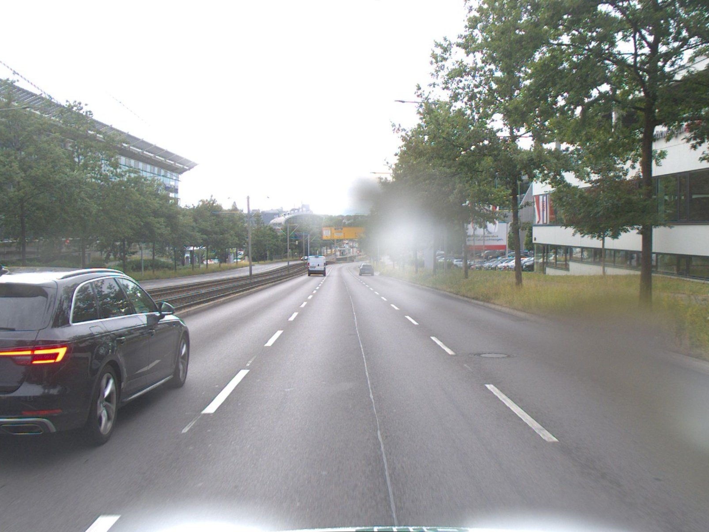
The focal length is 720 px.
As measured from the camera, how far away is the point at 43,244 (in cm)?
6172

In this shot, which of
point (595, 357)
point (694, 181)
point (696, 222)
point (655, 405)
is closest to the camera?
point (655, 405)

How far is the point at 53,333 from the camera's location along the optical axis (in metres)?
5.28

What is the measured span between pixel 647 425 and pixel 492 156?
2194 cm

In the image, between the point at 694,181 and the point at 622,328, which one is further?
the point at 694,181

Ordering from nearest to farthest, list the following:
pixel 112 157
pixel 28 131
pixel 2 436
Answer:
pixel 2 436 < pixel 28 131 < pixel 112 157

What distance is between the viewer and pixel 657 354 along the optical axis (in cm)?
1164

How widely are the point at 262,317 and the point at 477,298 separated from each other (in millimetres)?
10835

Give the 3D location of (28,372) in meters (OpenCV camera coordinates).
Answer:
(-2.08, 0.65, 4.63)

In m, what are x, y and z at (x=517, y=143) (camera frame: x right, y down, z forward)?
(5.99, -4.29, 26.10)

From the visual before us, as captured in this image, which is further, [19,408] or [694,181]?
[694,181]

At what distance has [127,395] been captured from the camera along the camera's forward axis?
6.64 meters

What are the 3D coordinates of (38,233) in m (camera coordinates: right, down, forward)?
(-23.24, -2.30, 53.33)

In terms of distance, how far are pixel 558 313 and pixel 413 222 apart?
44.5m

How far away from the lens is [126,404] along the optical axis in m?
6.55

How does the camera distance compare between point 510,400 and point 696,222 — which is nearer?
point 510,400

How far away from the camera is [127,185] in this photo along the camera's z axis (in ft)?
202

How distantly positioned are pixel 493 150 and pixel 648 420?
19.5 meters

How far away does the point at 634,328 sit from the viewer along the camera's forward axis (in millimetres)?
13555

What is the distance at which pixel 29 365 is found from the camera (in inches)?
188

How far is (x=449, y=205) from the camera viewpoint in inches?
1511

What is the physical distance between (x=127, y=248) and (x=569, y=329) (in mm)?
66089

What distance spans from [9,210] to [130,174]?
17.1 meters
